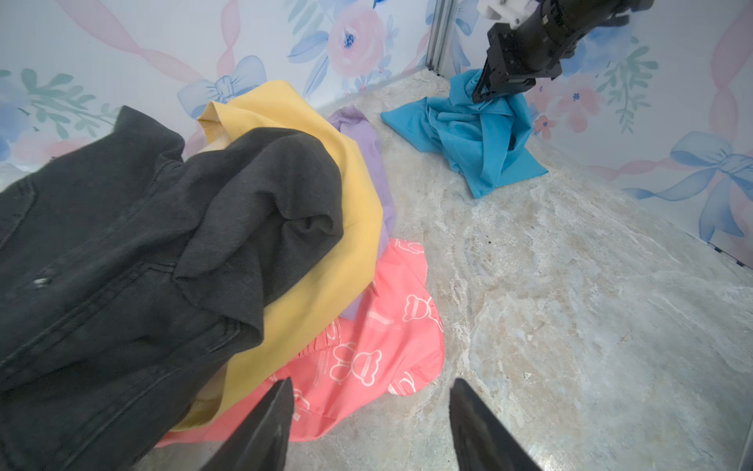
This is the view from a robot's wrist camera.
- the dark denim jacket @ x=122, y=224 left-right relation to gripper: left
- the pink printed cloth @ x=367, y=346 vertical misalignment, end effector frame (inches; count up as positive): -4.9
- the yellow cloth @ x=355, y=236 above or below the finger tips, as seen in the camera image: above
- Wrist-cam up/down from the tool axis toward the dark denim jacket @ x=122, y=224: up
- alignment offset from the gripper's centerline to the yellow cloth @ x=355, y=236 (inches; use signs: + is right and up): (-0.5, -1.0)
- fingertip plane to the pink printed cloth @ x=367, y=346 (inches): 5.4
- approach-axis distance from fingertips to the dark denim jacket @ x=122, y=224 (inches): 4.7
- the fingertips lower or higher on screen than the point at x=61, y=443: higher
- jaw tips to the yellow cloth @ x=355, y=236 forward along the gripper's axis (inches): 6.9
